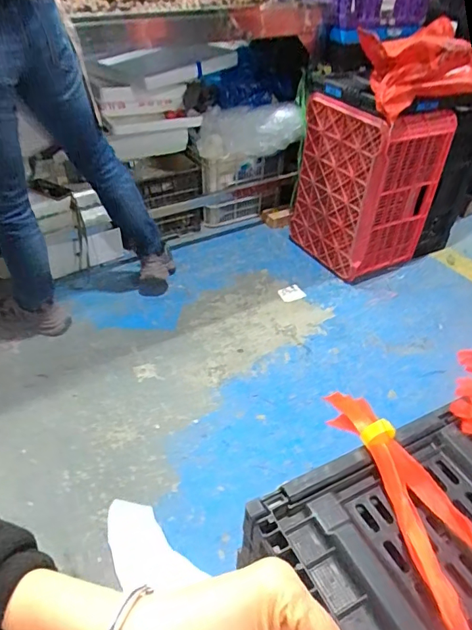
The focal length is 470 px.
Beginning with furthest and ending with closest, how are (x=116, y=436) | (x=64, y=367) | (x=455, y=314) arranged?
(x=455, y=314)
(x=64, y=367)
(x=116, y=436)

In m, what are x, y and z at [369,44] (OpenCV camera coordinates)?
(0.389, -0.787, 1.357)

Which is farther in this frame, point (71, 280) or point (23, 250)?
point (71, 280)

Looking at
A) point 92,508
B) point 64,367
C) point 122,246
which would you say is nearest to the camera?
point 92,508

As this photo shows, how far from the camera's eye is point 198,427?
1.292 meters

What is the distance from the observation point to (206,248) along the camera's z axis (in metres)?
1.997

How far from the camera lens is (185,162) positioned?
1.969 metres

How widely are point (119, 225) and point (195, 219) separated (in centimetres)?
44.3

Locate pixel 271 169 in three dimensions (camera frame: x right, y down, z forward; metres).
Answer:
(0.159, -0.648, 2.076)

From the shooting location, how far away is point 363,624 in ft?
1.039

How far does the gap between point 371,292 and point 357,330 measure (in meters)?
0.221

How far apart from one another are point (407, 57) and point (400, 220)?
534 millimetres

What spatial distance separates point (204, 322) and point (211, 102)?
977mm

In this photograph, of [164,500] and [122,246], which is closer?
[164,500]

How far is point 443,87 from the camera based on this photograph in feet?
4.879

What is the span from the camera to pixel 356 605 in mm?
324

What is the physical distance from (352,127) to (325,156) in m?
0.165

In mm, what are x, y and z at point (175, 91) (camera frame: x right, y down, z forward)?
(-242, -902, 1881)

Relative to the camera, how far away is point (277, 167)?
2.067m

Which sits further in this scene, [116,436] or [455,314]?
[455,314]

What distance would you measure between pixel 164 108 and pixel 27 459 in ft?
4.721

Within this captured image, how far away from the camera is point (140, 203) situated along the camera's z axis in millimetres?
1582

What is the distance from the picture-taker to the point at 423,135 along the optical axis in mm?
1520
